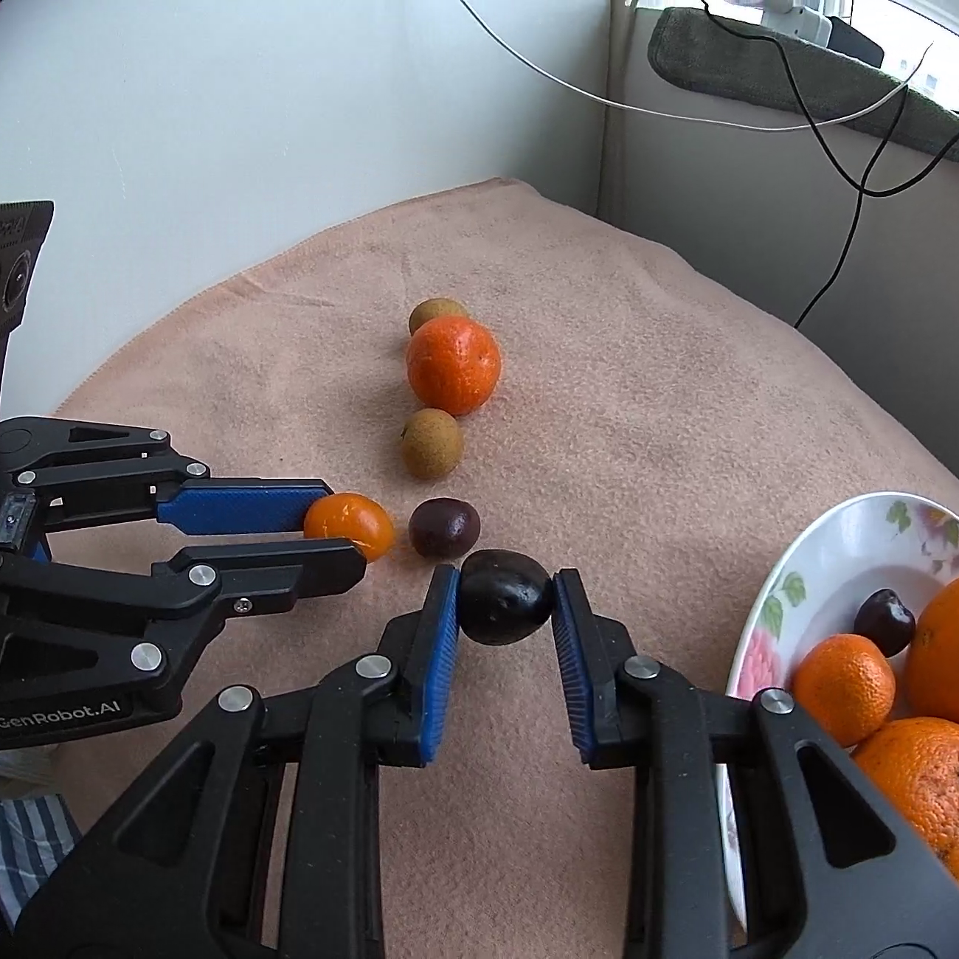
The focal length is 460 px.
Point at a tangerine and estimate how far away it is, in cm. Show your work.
Position in the image: (454, 361)
Endpoints: (407, 347), (497, 379)
Size in pixels = sqrt((497 - 407)**2 + (379 - 347)**2) = 96 px
Physical size ~ 3.9 cm
Depth = focal length * physical size / size in pixels = 460 * 3.9 / 96 = 18.7 cm
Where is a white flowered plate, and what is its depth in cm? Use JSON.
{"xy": [791, 611], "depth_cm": 11.4}
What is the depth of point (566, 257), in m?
0.27
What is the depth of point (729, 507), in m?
0.16
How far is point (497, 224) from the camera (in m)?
0.29
